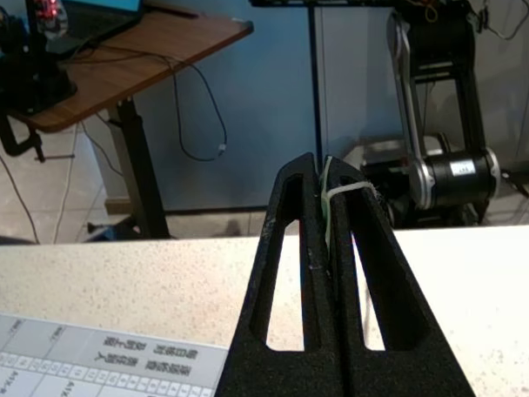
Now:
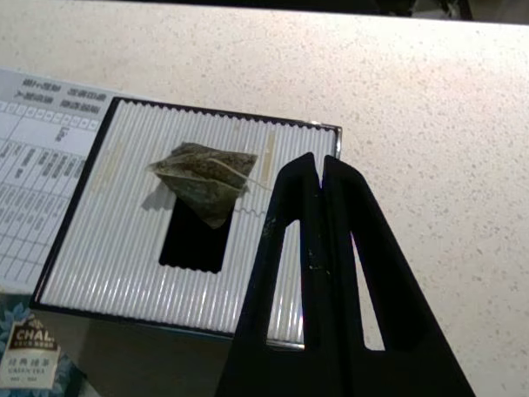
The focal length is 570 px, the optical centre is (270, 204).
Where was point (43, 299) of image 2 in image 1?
out of view
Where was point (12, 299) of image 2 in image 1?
out of view
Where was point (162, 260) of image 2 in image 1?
out of view
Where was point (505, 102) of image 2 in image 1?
out of view
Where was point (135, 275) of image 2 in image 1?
out of view
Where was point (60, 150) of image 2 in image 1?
out of view
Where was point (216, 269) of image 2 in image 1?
out of view
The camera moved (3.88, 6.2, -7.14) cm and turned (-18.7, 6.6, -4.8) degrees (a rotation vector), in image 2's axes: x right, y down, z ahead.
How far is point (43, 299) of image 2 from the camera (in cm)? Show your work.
Match in image 1: out of view, so can't triangulate
Estimated depth ≈ 26.0 cm
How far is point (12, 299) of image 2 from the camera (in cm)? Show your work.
Match in image 1: out of view, so can't triangulate
Estimated depth ≈ 42.1 cm
